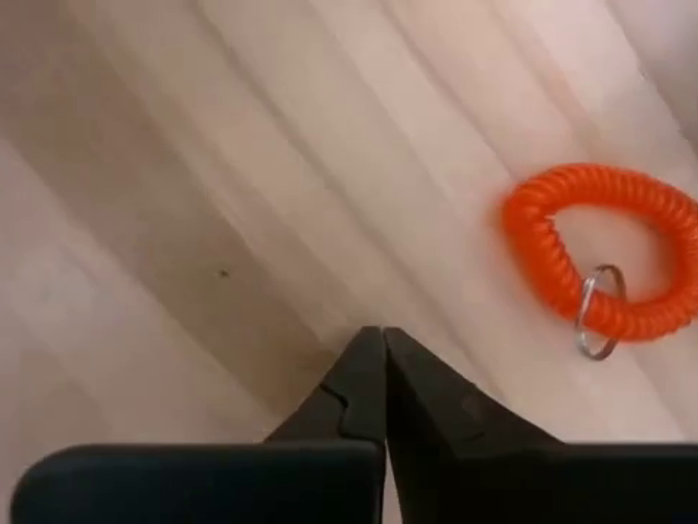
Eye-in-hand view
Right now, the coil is 7.2 centimetres from the gripper tips.
